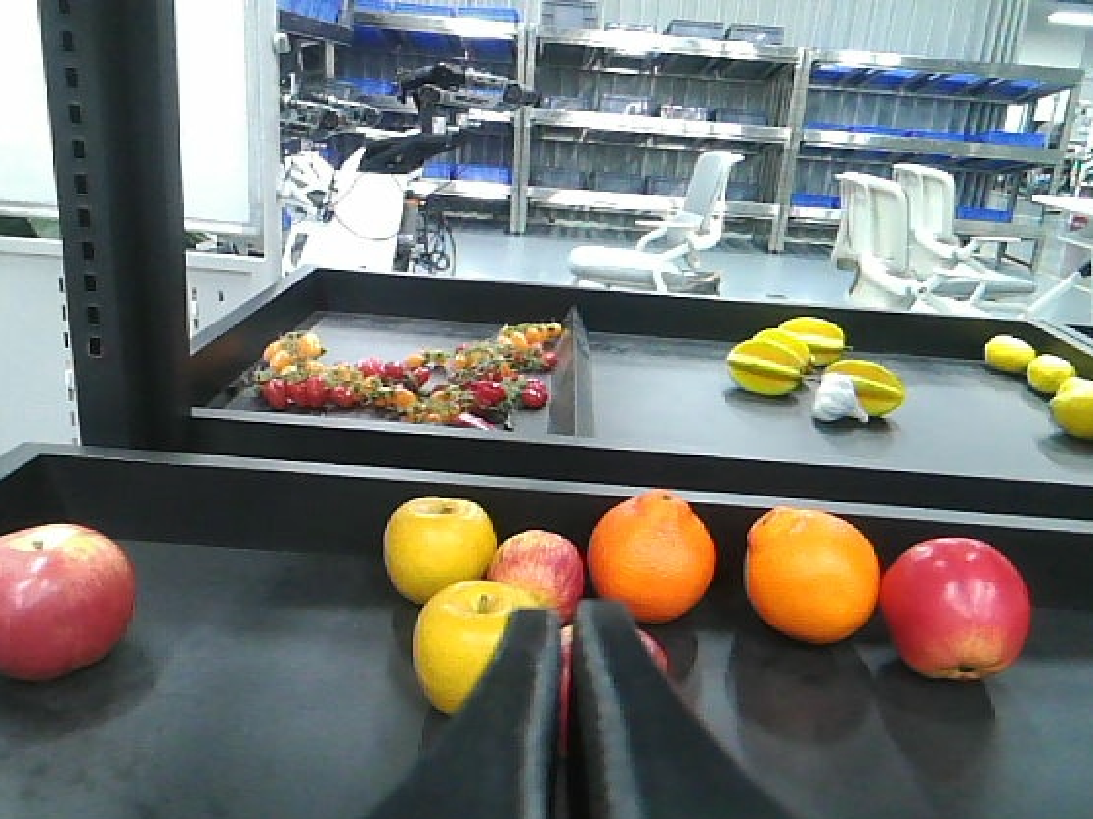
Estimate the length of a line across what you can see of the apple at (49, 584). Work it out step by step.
Physical span ≈ 8.8 cm
Endpoints: (49, 524), (49, 679)
Apparent span = 679 - 524 = 155 px
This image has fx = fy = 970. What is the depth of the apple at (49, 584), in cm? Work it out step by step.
Distance = focal length * physical span / apparent span = 970 * 8.8 / 155 = 55.1 cm
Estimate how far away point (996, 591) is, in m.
0.622
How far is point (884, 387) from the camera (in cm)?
116.4
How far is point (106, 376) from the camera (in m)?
0.740
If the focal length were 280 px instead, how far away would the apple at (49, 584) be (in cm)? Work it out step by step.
Distance = focal length * physical span / apparent span = 280 * 8.8 / 155 = 15.9 cm
